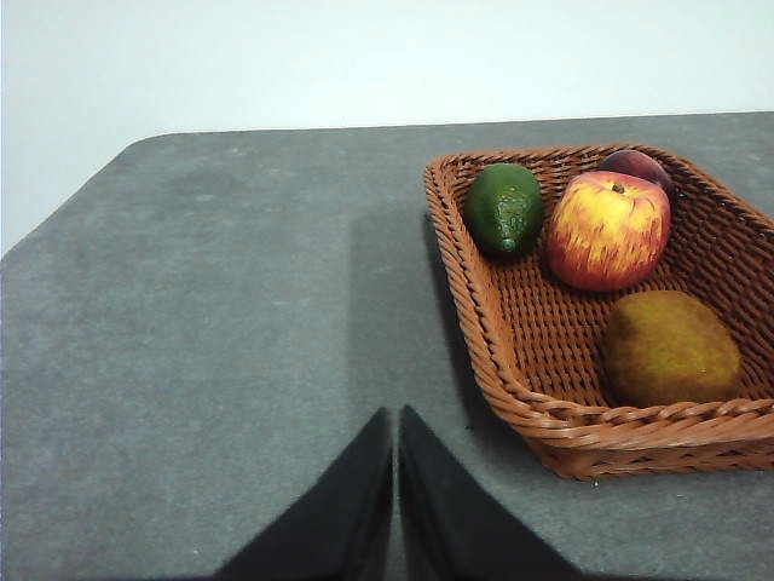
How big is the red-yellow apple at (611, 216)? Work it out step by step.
True span ≈ 7.4 cm
Edges: (596, 289), (620, 173)
Span in pixels = sqrt((620 - 596)^2 + (289 - 173)^2) = 118 px
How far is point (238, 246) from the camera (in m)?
0.435
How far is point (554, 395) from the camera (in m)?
0.279
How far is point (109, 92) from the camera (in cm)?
65.2
